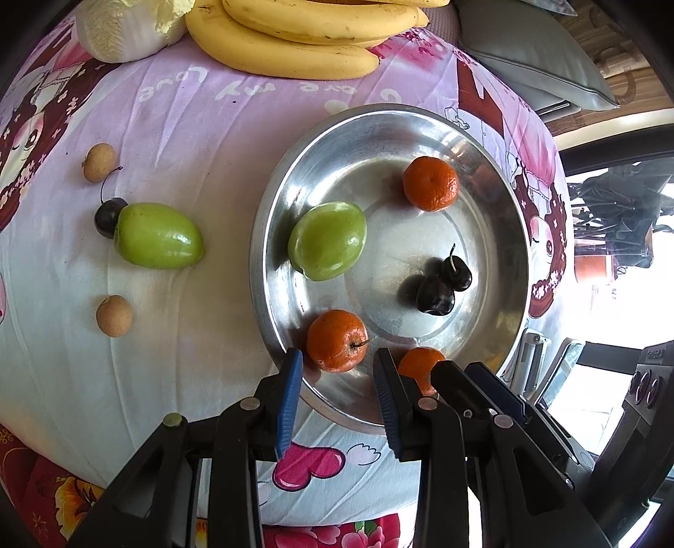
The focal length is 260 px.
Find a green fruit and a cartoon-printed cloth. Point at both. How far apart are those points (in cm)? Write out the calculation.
Green fruit: at (326, 242), depth ≈ 13.2 cm
Cartoon-printed cloth: at (200, 134), depth ≈ 13.3 cm
Gap in the image plane ≈ 11.8 cm
Depth gap = 13.3 - 13.2 = 0.1 cm
Total distance = √(gap in the image plane² + depth gap²) = √(11.8² + 0.1²) = 11.8 cm
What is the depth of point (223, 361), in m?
0.144
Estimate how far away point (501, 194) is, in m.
0.185
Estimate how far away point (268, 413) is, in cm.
7.4
